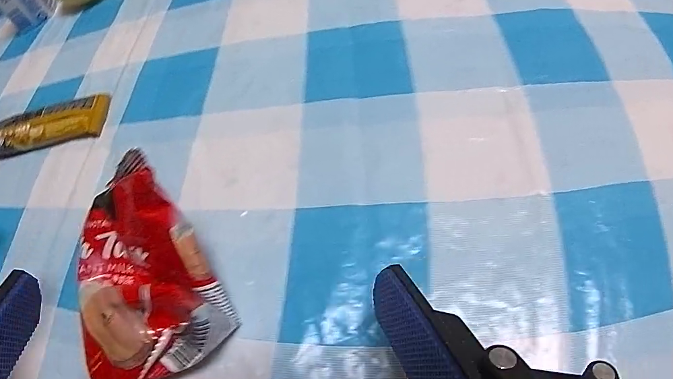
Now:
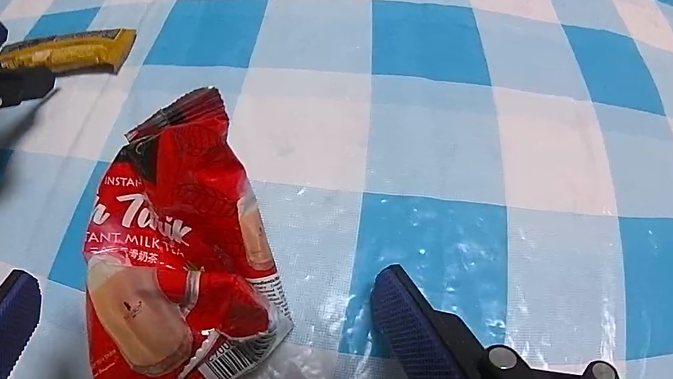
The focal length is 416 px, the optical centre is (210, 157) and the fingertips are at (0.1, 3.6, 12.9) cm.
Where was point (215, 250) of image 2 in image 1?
[166, 268]
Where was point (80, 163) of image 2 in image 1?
[76, 212]
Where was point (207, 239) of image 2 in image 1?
[158, 260]
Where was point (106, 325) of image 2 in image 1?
[92, 332]
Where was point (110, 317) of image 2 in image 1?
[94, 326]
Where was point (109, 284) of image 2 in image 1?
[91, 301]
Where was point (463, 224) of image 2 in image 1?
[385, 224]
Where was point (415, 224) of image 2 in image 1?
[341, 229]
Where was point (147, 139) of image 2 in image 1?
[109, 190]
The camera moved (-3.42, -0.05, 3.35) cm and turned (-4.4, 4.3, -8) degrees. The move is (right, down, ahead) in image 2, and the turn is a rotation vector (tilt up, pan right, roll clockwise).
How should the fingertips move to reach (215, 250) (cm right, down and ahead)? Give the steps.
Same point in image 1: (166, 268)
Lens distortion: small
Corrected for the turn = (166, 268) rotated by (4.4, -4.3, 8) degrees = (122, 226)
Parallax in x = 122 - 215 = -93 px
Pixels from centre = 122 - 210 = -88 px
Depth = (focal length × move right - pixels from centre × move ahead) / parallax = (416 × (-3.42) - (-88) × 3.35) / (-93) = (-1422.72 - (-294.8)) / (-93) = -1127.92 / (-93) = 12.1 cm
Right of the camera = (x - centre x) × depth / focal length = (215 - 210) × 12.1 / 416 = 0.1 cm
Down from the camera = (y - centre y) × depth / focal length = (250 - 157) × 12.1 / 416 = 2.7 cm
Offset = (right, down, depth) - fingertips = (0.1, 2.7, 12.1) - (0.1, 3.6, 12.9) = (0.0, -0.9, -0.8) cm
Between the fingers? maybe
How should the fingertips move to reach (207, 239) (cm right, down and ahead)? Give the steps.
Same point in image 1: (158, 260)
Lens distortion: small
Corrected for the turn = (158, 260) rotated by (4.4, -4.3, 8) degrees = (115, 218)
Parallax in x = 115 - 207 = -92 px
Pixels from centre = 115 - 210 = -95 px
Depth = (focal length × move right - pixels from centre × move ahead) / parallax = (416 × (-3.42) - (-95) × 3.35) / (-92) = (-1422.72 - (-318.25)) / (-92) = -1104.47 / (-92) = 12.0 cm
Right of the camera = (x - centre x) × depth / focal length = (207 - 210) × 12.0 / 416 = -0.1 cm
Down from the camera = (y - centre y) × depth / focal length = (239 - 157) × 12.0 / 416 = 2.4 cm
Offset = (right, down, depth) - fingertips = (-0.1, 2.4, 12.0) - (0.1, 3.6, 12.9) = (-0.2, -1.2, -0.9) cm
Between the fingers? maybe
